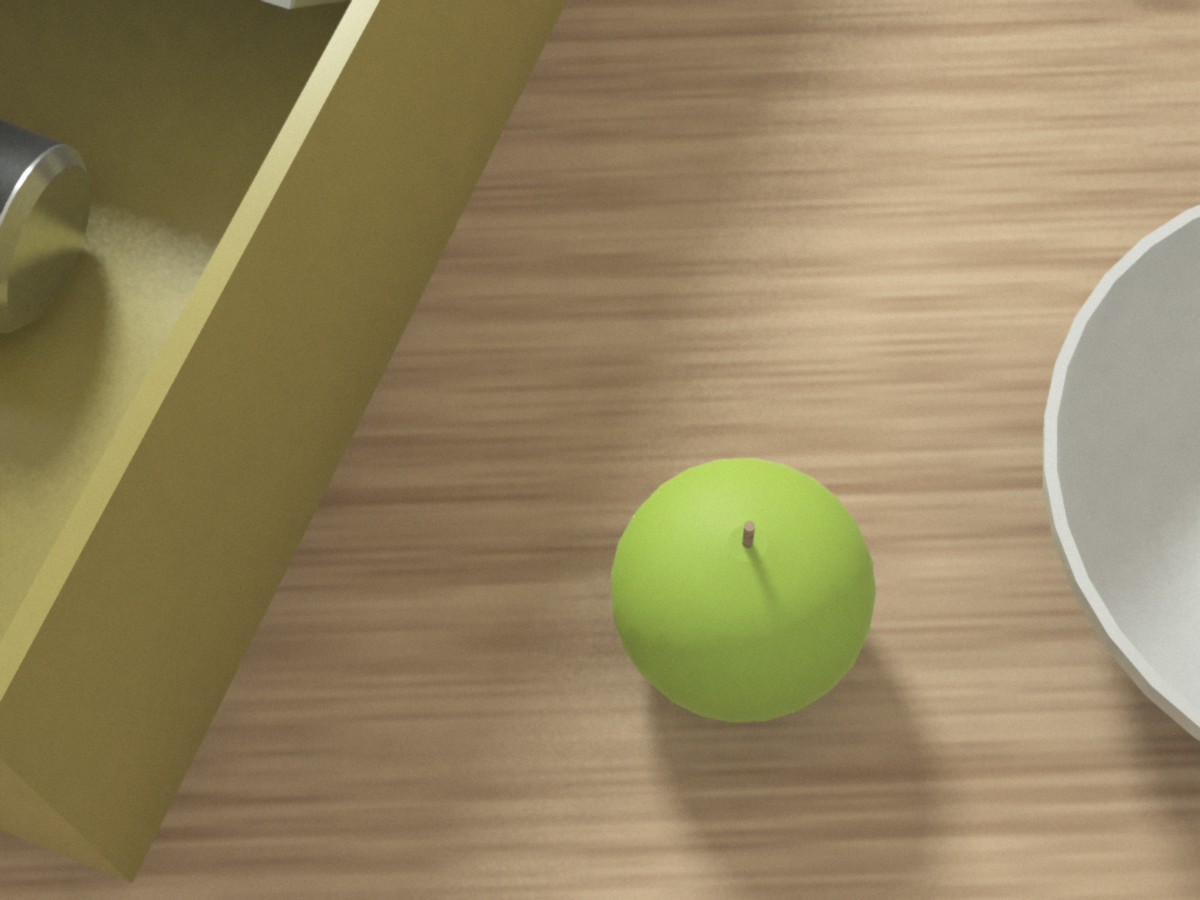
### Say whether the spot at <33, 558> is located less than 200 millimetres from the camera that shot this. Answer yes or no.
no

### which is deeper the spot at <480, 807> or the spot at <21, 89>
spot at <21, 89>

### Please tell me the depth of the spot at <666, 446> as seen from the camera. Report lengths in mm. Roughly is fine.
526

